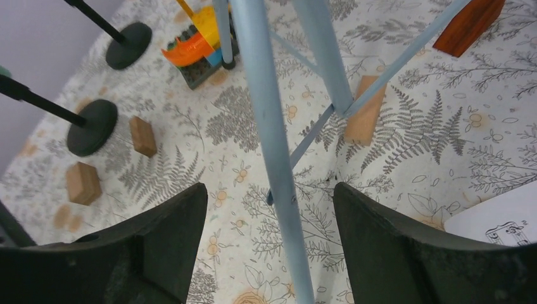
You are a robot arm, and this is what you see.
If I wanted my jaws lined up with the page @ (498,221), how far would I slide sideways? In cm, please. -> Right 17.3 centimetres.
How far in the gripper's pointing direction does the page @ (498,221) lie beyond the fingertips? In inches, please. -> 0.4 inches.
